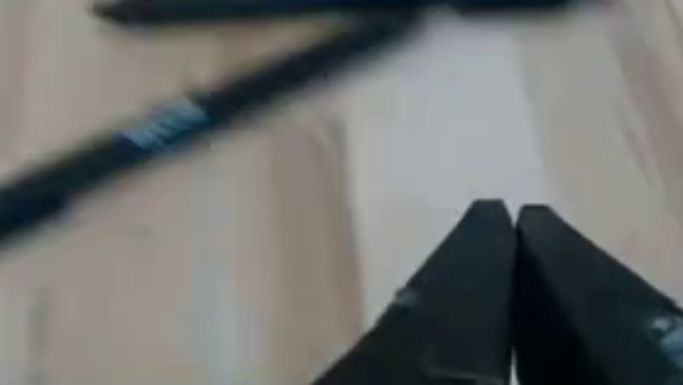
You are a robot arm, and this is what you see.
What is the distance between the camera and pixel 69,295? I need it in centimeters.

19.6 centimetres

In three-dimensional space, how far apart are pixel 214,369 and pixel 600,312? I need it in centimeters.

12.4 centimetres

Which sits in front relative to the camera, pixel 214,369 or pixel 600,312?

pixel 600,312

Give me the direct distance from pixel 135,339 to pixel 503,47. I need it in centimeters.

11.3 centimetres

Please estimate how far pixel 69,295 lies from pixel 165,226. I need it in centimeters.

2.6 centimetres

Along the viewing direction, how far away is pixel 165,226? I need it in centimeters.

19.9 centimetres

